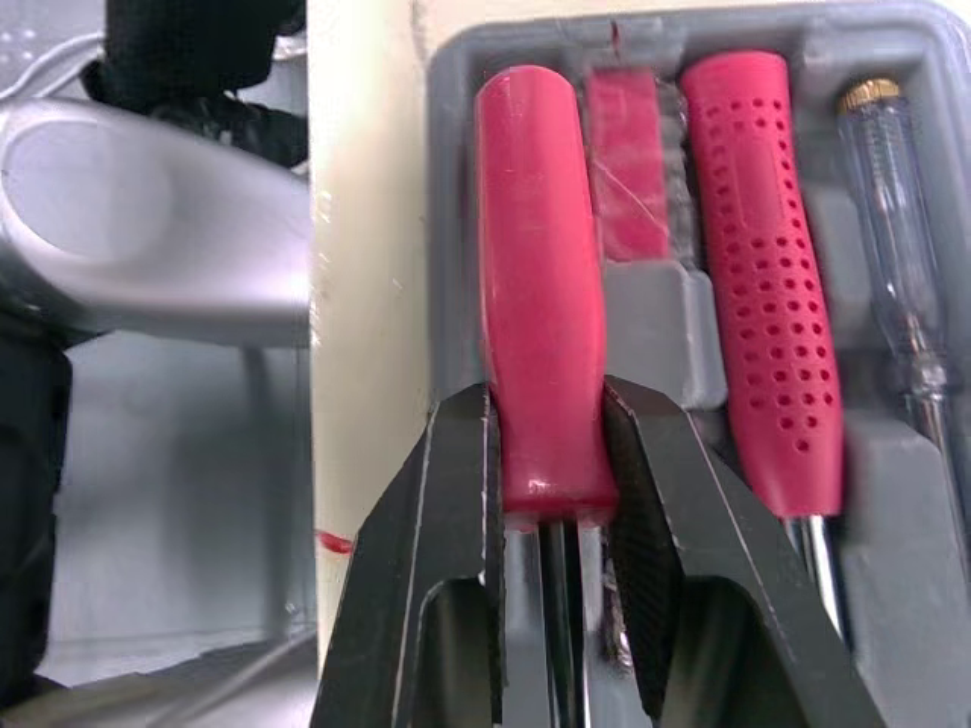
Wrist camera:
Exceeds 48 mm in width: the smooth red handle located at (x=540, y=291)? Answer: no
